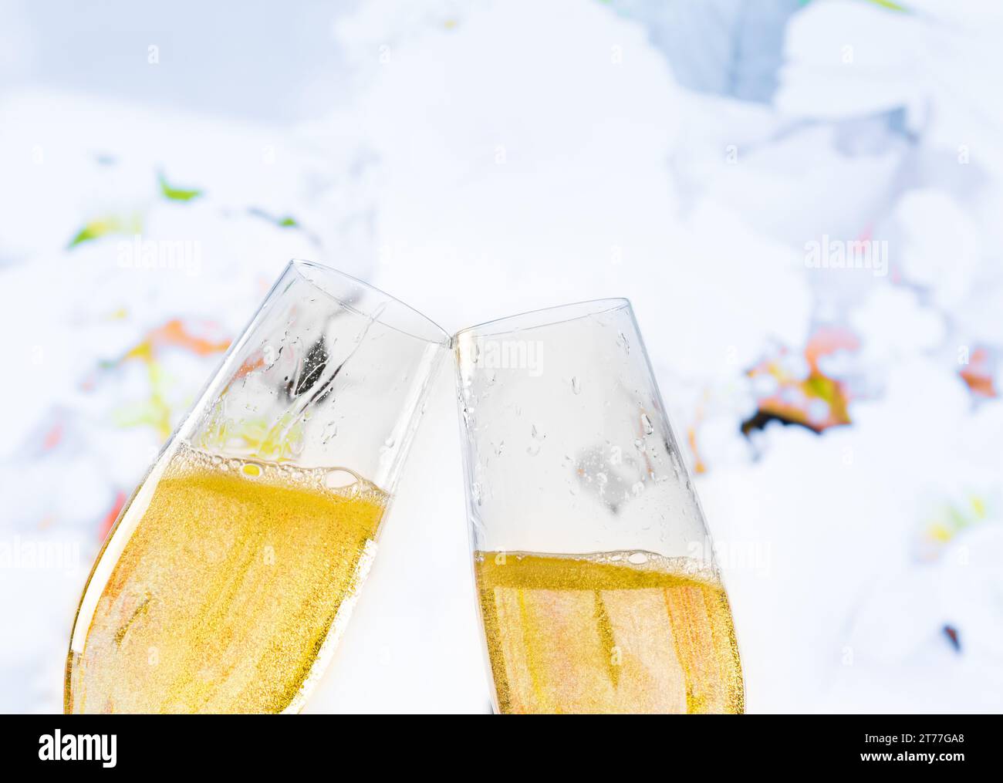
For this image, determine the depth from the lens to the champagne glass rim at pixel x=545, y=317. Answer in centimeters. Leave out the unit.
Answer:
30.9
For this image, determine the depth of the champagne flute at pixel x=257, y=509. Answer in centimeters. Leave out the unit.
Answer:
29.9
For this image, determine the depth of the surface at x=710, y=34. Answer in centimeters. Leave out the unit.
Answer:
38.7
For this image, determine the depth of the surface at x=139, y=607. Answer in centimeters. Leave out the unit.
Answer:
29.7
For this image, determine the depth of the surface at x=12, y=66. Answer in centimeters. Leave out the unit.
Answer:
38.8
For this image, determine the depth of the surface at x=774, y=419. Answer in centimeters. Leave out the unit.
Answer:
38.8
